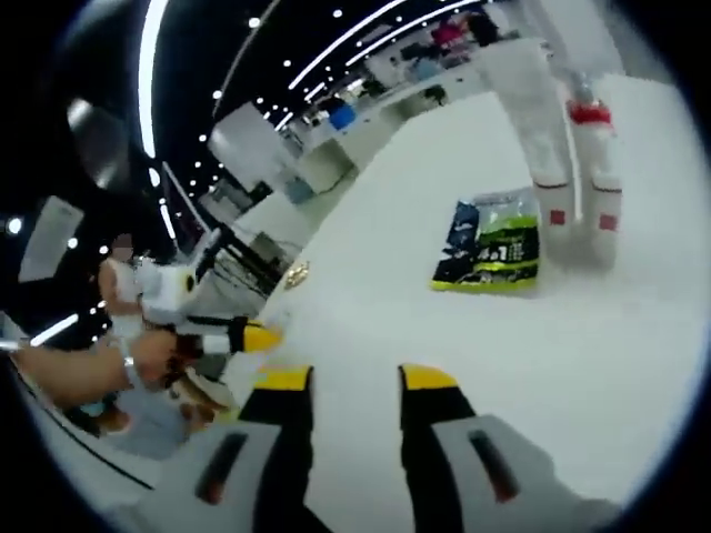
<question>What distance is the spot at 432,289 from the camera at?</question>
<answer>around 0.243 metres</answer>
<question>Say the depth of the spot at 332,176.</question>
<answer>around 3.576 metres</answer>
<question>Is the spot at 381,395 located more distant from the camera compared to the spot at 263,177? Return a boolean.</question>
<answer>false</answer>
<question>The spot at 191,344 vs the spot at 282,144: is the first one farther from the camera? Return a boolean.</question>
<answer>false</answer>
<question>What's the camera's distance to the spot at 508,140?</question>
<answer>around 0.328 metres</answer>
